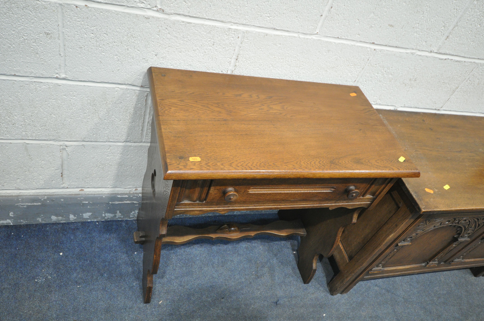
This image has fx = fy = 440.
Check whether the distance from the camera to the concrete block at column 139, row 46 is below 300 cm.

yes

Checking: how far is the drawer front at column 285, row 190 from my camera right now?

101.2 cm

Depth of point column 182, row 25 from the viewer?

108.5 cm

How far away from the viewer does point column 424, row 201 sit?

111.3 cm

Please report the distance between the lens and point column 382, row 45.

126.1 cm

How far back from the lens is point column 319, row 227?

138.6 cm

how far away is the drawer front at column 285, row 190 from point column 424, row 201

37.9 cm

